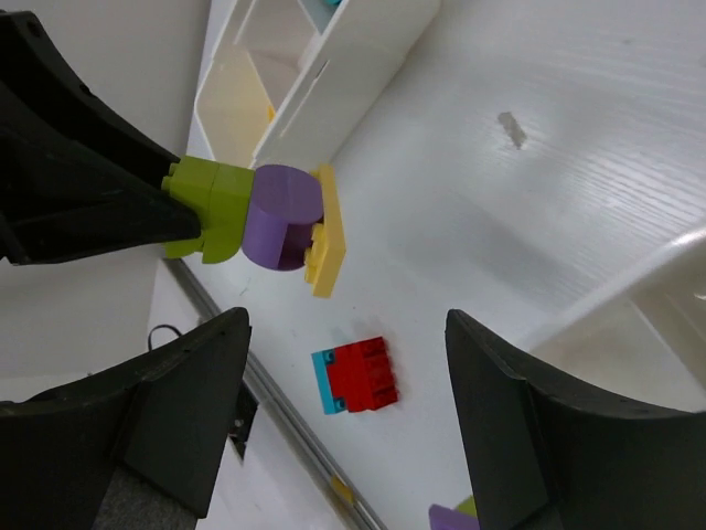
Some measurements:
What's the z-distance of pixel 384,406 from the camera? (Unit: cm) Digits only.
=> 39.6
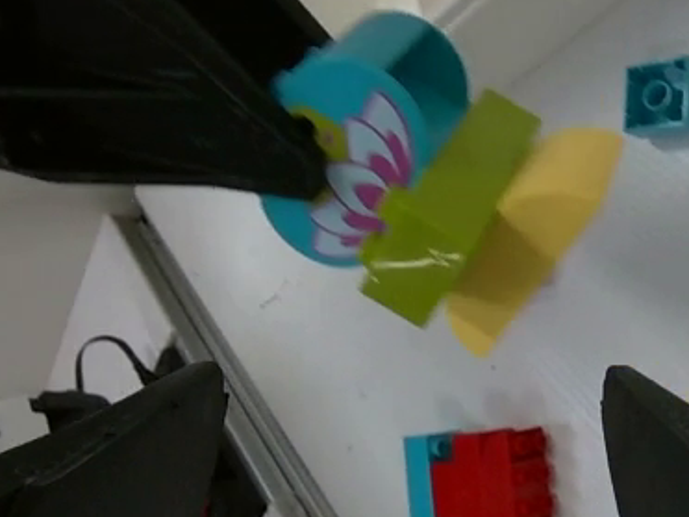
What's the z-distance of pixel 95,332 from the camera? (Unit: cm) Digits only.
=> 81.2
